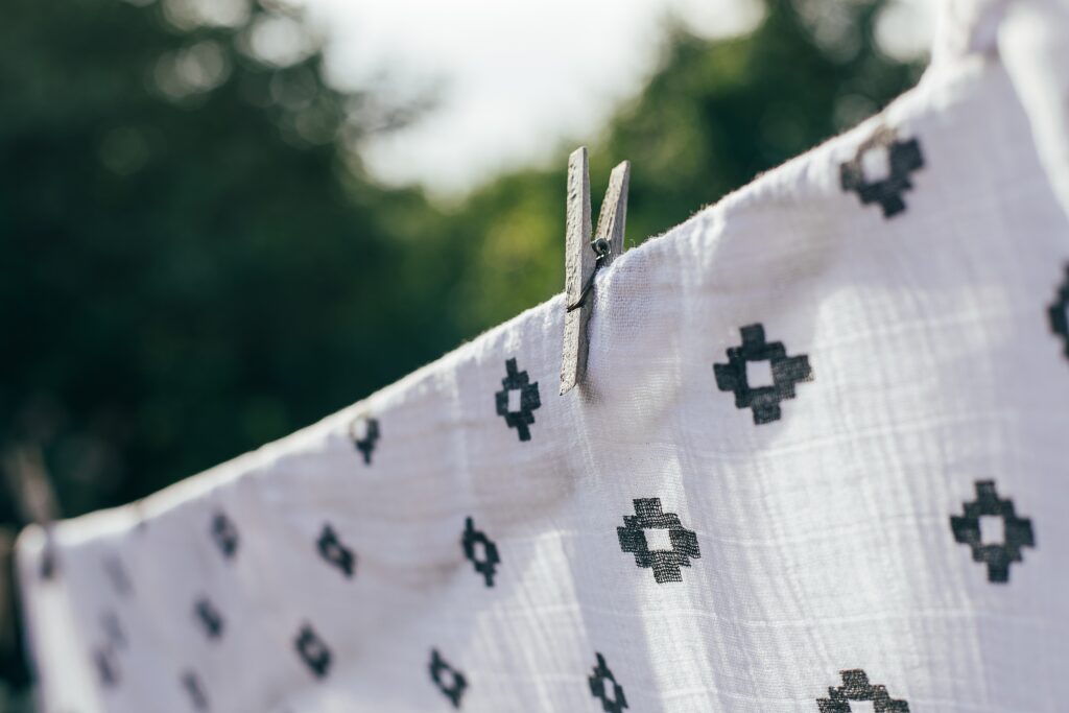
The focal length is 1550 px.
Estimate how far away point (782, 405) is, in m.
0.410
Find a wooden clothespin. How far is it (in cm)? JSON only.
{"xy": [588, 256], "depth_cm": 45.0}
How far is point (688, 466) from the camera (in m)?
0.437
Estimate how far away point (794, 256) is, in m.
0.397
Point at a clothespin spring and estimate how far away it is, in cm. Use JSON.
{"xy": [598, 262], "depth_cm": 45.8}
